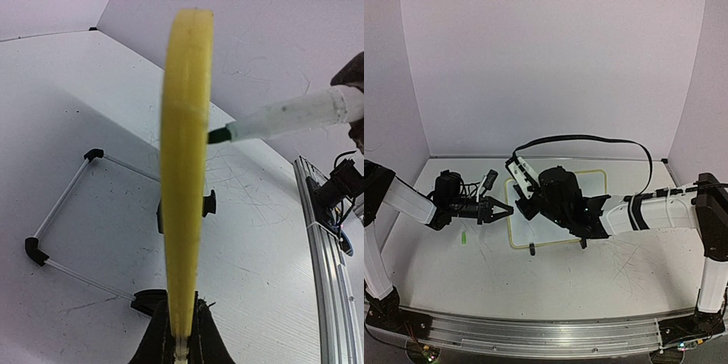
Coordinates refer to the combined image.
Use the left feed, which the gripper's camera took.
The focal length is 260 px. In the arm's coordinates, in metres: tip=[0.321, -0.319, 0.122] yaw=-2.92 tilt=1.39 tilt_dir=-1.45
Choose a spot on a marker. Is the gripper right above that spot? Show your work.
Marker: pixel (289, 117)
Going straight down, the gripper lands at: (105, 356)
Error right in the image ≈ -0.015 m (measured in the arm's xy plane; from this camera angle, the point appears right of the landing spot)
Error up in the image ≈ 0.011 m
Image right, in the arm's axes = (cos(yaw), sin(yaw)) = (cos(-2.92), sin(-2.92)) = (-0.976, -0.220)
Image up, in the arm's axes = (-sin(yaw), cos(yaw)) = (0.220, -0.976)
Move = error right × image right + error up × image up = -0.015 × (-0.976, -0.220) + 0.011 × (0.220, -0.976) = (0.017, -0.007) m
New position = tip + move = (0.321, -0.319) + (0.017, -0.007) = (0.338, -0.326) m
Length of the move = √(0.017² + (-0.007)²) = 0.018 m
Lined up (within 0.02 m)? 0.018 < 0.02, so yes
